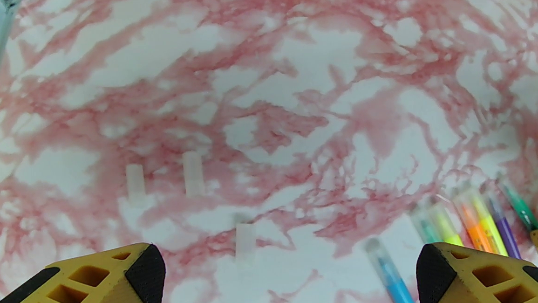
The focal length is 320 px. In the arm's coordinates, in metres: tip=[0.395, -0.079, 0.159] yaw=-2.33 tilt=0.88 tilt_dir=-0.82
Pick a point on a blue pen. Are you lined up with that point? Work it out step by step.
Blue pen: pixel (399, 289)
Where the gripper would land if lowered straight down: (257, 245)
Offset right in the image ≈ 0.118 m
Offset up in the image ≈ -0.047 m
Image right, in the arm's axes = (cos(yaw), sin(yaw)) = (cos(-2.33), sin(-2.33)) = (-0.688, -0.725)
Image up, in the arm's axes = (-sin(yaw), cos(yaw)) = (0.725, -0.688)
Move = offset right × image right + offset up × image up = 0.118 × (-0.688, -0.725) + (-0.047) × (0.725, -0.688) = (-0.115, -0.053) m
Target = tip + move = (0.395, -0.079) + (-0.115, -0.053) = (0.280, -0.132) m
Distance to move = √((-0.115)² + (-0.053)²) = 0.127 m
Lined up (within 0.02 m)? 0.127 ≥ 0.02, so no
